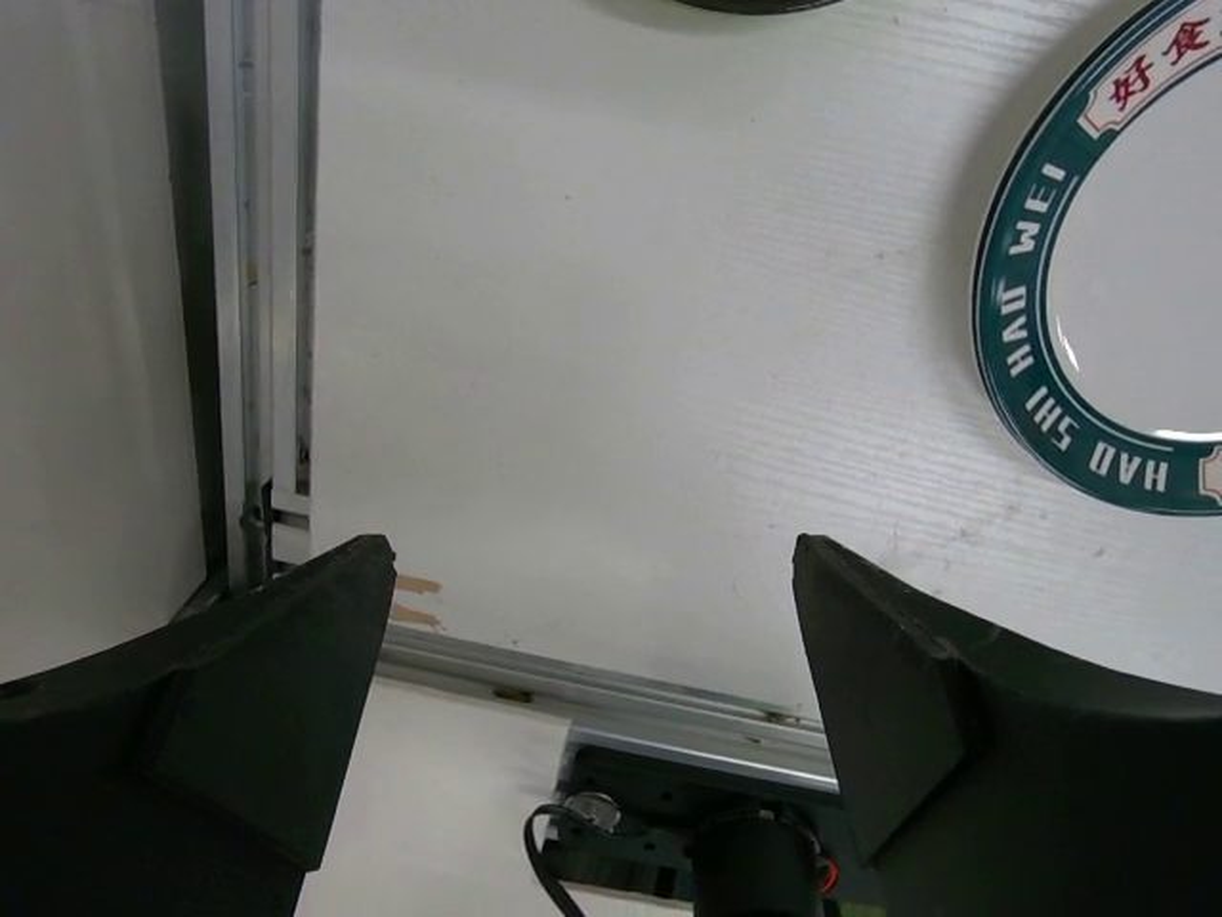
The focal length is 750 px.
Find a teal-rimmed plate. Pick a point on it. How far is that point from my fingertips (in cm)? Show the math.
Where the fingertips would meet: pixel (587, 550), depth ≈ 14.9 cm
Teal-rimmed plate: pixel (1096, 291), depth ≈ 24.8 cm
Forward = object depth - fingertip depth = 24.8 - 14.9 = 9.9 cm
Right of the fingertips ≈ 16.7 cm
Down from the fingertips ≈ -7.6 cm
Total distance = √(forward² + right² + down²) = √(9.9² + 16.7² + (-7.6)²) = 20.8 cm
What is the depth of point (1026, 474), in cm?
29.1
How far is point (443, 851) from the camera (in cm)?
41.9
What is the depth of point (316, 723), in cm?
11.2
